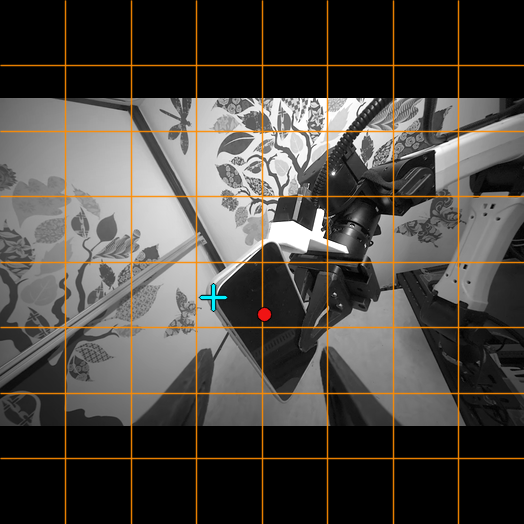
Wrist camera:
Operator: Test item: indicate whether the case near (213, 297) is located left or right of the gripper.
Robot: Left.
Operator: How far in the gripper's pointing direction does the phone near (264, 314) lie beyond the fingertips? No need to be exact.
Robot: 6 cm.
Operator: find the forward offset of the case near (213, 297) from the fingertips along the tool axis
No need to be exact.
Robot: 4 cm.
